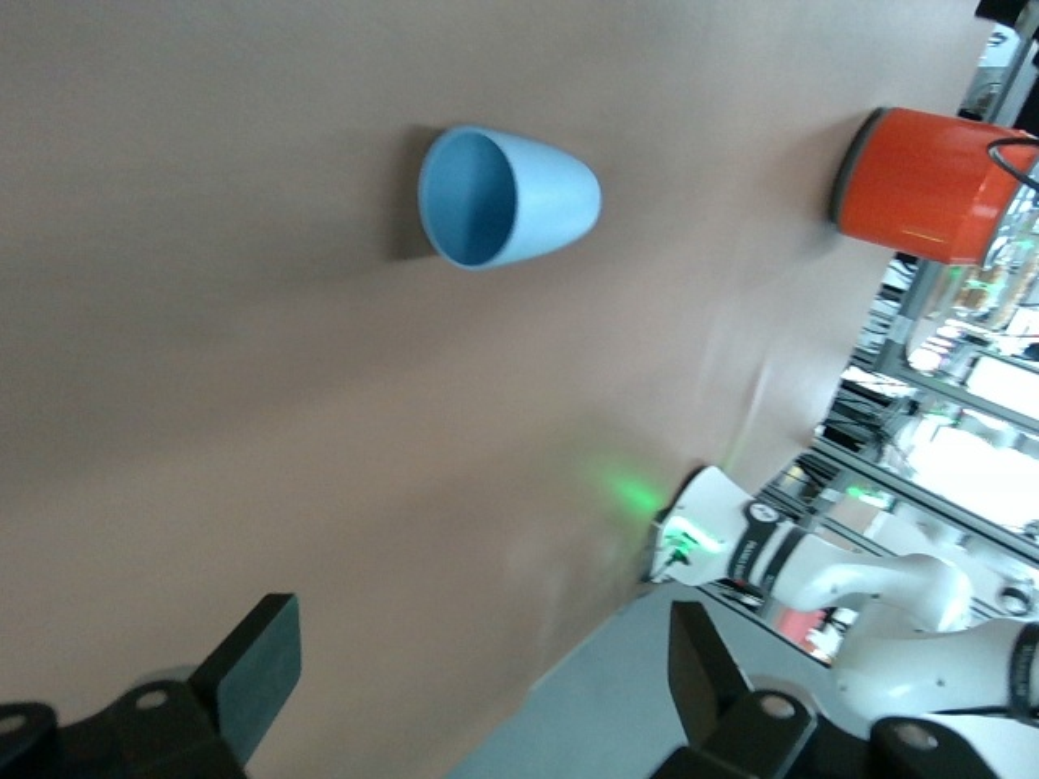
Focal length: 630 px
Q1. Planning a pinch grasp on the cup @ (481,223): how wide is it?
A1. about 6.9 centimeters

